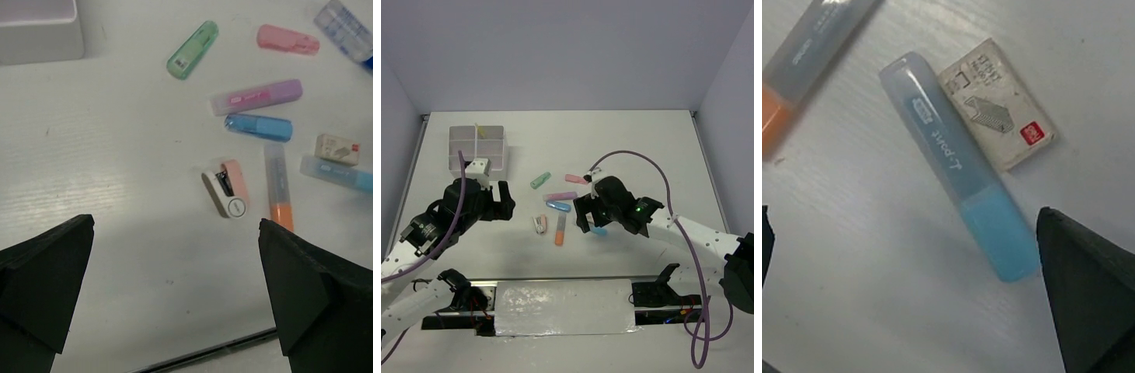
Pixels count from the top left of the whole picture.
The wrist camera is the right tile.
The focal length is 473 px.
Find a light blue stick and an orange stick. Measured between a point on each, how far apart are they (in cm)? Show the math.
Light blue stick: pixel (960, 166), depth ≈ 21.7 cm
Orange stick: pixel (802, 60), depth ≈ 22.5 cm
Offset across the image ≈ 9.0 cm
Depth offset = 22.5 − 21.7 = 0.8 cm
Total distance = √(offset across the image² + depth offset²) = √(9.0² + 0.8²) = 9.0 cm
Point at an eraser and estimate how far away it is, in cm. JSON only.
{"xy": [997, 104], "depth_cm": 20.9}
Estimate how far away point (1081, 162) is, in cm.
22.1
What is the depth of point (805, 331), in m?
0.26
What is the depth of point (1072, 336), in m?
0.11
